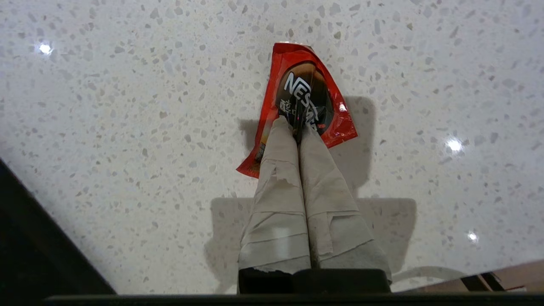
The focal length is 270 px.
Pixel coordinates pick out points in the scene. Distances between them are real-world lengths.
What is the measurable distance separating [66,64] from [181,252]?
0.117 metres

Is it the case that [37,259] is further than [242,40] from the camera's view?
Yes

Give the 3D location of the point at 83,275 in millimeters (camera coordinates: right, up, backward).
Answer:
(-120, -77, -172)

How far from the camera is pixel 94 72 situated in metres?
0.128

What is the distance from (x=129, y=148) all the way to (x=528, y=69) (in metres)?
0.186

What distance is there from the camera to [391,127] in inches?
4.95

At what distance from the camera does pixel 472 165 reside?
0.129 meters

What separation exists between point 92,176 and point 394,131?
159mm

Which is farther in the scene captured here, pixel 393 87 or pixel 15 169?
pixel 15 169

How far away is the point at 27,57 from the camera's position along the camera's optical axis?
0.422 feet

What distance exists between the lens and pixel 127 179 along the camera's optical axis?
0.149 metres

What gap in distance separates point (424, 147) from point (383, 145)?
0.019 meters

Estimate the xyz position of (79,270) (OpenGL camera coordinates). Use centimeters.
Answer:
(-12.2, -7.4, -17.1)

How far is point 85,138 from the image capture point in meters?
0.142

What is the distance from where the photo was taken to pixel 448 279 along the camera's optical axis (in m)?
0.155

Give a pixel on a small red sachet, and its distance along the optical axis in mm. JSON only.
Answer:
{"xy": [335, 123], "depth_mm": 123}

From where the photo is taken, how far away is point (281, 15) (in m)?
0.113

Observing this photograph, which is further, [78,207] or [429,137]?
[78,207]
